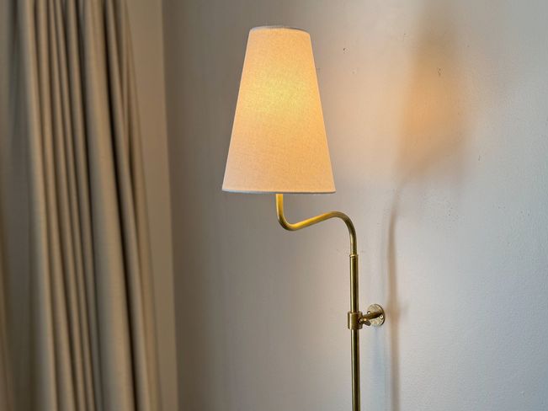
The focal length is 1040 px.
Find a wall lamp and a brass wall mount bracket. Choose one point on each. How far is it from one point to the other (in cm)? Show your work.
Wall lamp: at (289, 151), depth ≈ 131.0 cm
Brass wall mount bracket: at (366, 317), depth ≈ 148.6 cm
Difference across the image ≈ 24.6 cm
Depth difference = 148.6 - 131.0 = 17.6 cm
Total distance = √(difference across the image² + depth difference²) = √(24.6² + 17.6²) = 30.2 cm
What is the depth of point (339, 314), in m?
1.58
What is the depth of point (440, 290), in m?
1.42
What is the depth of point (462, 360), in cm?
140.7
